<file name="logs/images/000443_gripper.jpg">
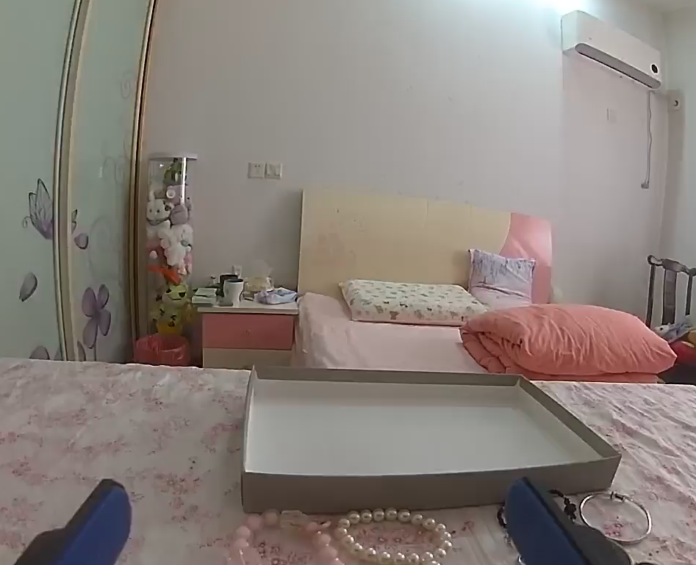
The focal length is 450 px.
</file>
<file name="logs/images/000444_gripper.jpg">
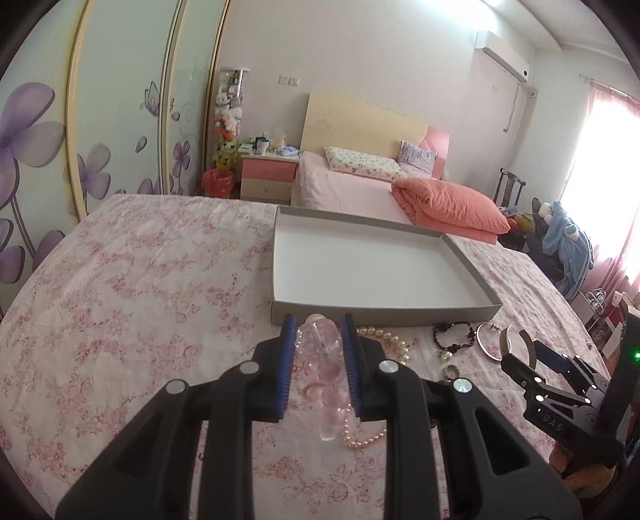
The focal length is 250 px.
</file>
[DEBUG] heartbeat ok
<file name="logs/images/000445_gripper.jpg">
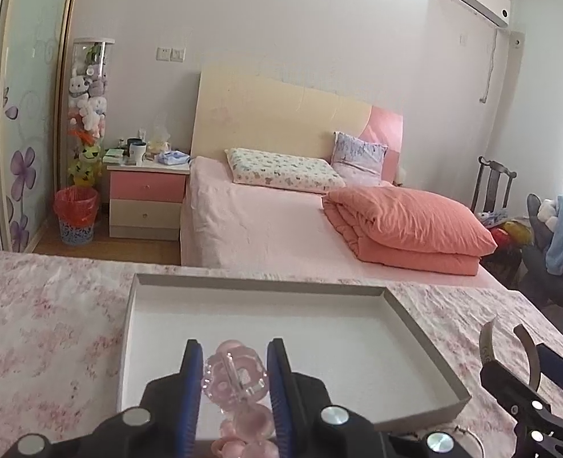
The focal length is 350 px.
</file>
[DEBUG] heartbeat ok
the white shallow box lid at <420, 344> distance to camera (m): 0.38
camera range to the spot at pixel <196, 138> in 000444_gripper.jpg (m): 1.66
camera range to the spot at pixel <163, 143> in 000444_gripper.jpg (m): 1.12
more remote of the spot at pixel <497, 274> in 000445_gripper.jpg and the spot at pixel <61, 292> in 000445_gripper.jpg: spot at pixel <497, 274> in 000445_gripper.jpg
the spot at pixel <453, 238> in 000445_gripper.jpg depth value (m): 1.34
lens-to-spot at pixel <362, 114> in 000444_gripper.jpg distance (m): 1.89
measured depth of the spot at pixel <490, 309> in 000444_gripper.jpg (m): 0.28
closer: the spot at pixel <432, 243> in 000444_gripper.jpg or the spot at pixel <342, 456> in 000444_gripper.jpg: spot at pixel <342, 456> in 000444_gripper.jpg
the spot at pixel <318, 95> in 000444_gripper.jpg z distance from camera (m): 1.76
